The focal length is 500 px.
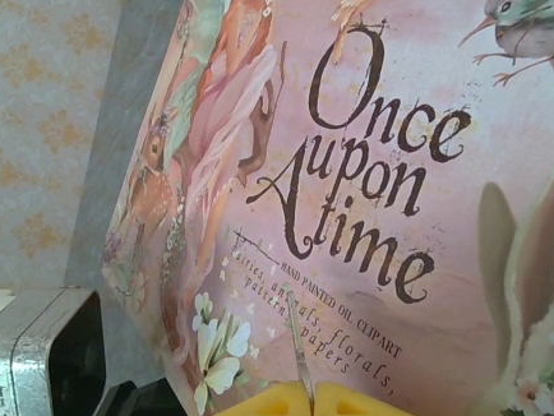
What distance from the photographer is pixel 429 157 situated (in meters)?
0.098

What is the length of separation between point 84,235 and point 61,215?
4.61 inches

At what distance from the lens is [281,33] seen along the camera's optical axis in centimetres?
15.5

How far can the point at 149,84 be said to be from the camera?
1.725 feet

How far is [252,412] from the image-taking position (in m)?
0.078

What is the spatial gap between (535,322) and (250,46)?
0.424 ft

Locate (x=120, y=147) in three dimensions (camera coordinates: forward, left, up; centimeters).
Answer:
(56.5, 17.1, 6.6)

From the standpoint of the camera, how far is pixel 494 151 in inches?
3.39

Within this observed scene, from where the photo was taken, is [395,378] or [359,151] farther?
[359,151]

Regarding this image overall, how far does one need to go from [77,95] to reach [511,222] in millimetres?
727

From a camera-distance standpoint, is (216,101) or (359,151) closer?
(359,151)

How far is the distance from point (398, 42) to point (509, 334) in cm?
6.9

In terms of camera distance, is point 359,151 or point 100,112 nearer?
point 359,151

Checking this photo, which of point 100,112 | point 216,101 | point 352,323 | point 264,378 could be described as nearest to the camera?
point 352,323

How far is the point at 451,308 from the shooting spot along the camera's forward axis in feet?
0.282

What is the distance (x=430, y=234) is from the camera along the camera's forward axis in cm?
9.3

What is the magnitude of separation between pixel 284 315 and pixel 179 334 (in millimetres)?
60

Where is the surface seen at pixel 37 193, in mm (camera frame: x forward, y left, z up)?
(685, 316, 19)

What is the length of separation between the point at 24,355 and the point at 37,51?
2.132 feet

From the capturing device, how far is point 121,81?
61.7 cm

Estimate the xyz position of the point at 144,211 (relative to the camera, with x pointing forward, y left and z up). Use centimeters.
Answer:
(22.2, 5.7, -0.2)

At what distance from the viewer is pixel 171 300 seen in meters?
0.181

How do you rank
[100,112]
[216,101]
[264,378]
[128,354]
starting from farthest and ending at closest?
[100,112] → [128,354] → [216,101] → [264,378]
